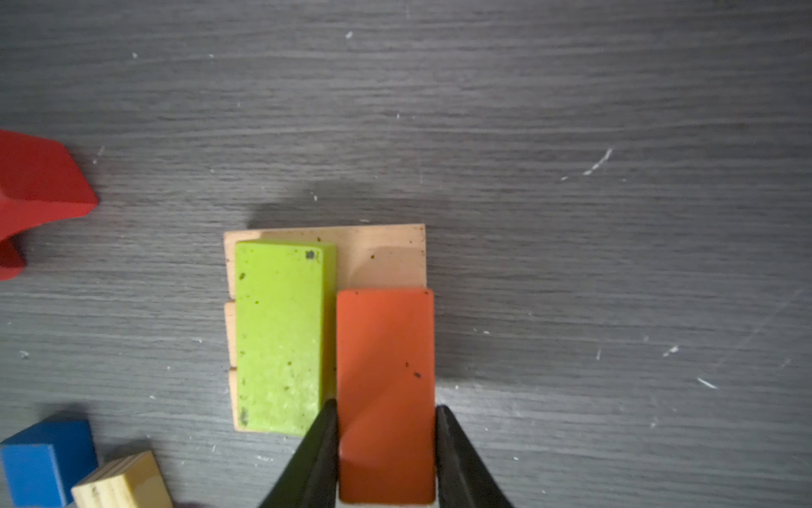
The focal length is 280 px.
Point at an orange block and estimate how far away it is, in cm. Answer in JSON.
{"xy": [385, 330], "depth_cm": 8.1}
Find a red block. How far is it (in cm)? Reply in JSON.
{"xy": [55, 189], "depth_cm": 11.1}
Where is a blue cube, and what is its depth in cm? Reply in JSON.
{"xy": [60, 440], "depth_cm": 12.8}
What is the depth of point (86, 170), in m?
0.121
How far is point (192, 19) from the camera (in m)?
0.108
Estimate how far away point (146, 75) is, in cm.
11.3
